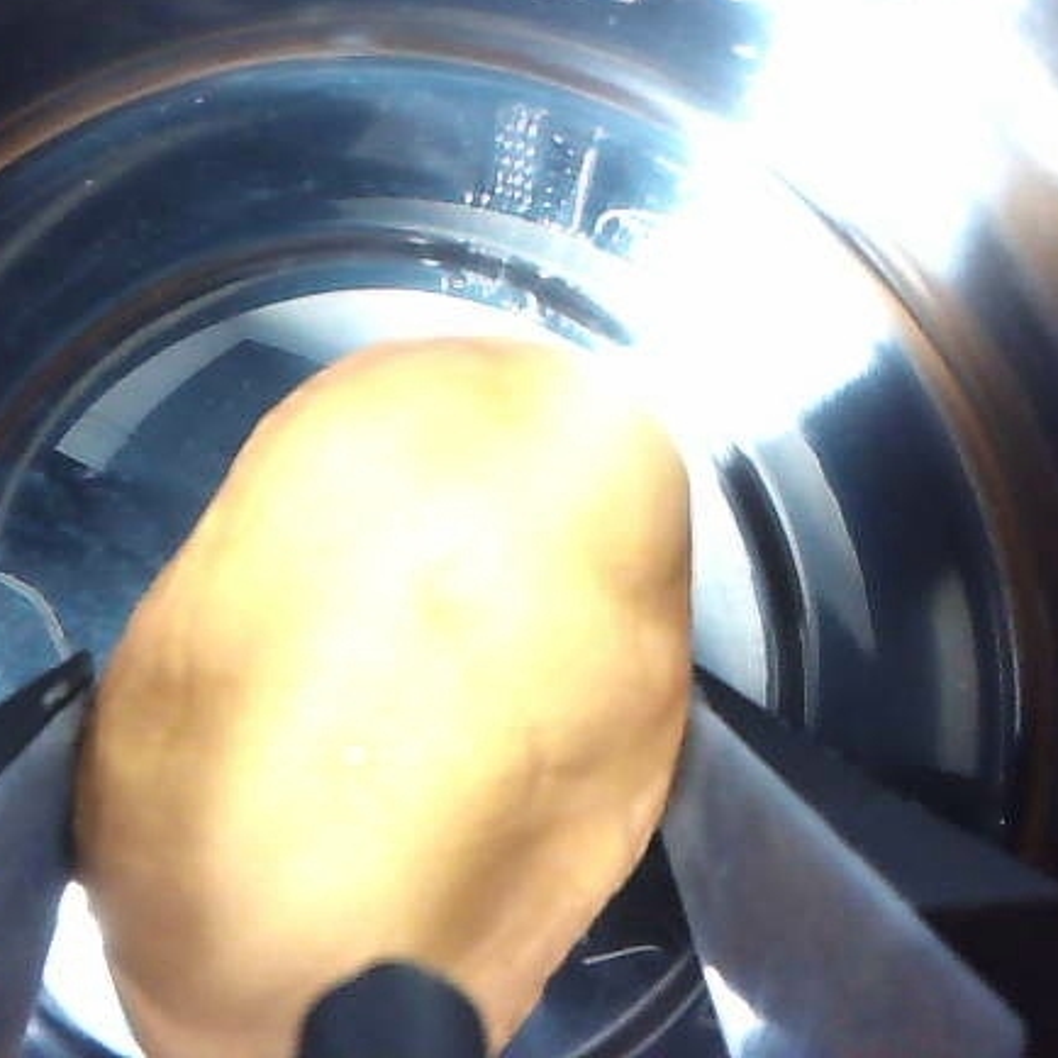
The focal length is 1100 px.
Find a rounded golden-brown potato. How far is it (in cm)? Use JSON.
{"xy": [396, 717], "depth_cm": 9.1}
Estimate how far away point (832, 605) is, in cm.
15.7
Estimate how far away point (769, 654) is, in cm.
16.6
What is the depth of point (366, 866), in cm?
8.7
